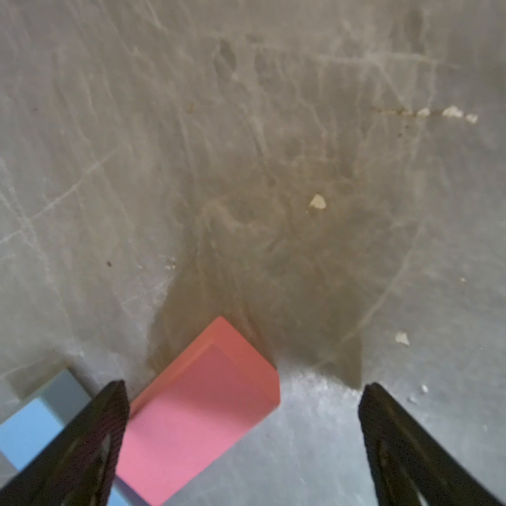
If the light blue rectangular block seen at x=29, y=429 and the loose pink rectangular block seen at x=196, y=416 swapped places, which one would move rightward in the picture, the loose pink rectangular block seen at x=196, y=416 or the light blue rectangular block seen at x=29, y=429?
the light blue rectangular block
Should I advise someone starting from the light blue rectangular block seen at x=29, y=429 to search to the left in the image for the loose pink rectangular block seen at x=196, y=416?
no
